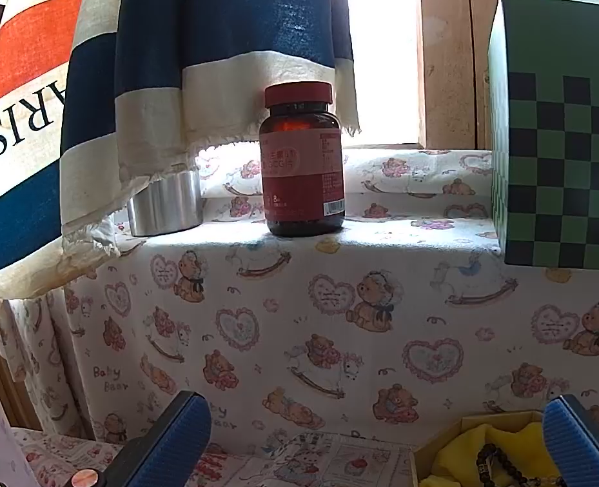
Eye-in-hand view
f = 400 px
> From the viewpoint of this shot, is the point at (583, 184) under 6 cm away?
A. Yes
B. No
B.
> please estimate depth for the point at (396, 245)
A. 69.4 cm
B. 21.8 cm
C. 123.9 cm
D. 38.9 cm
B.
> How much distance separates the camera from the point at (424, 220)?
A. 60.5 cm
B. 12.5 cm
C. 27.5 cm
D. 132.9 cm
C.
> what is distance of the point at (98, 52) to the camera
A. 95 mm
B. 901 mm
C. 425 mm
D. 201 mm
D.
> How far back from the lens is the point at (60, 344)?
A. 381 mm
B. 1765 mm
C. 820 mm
A.
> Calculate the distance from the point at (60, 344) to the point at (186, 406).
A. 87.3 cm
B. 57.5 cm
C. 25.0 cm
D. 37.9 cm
D.
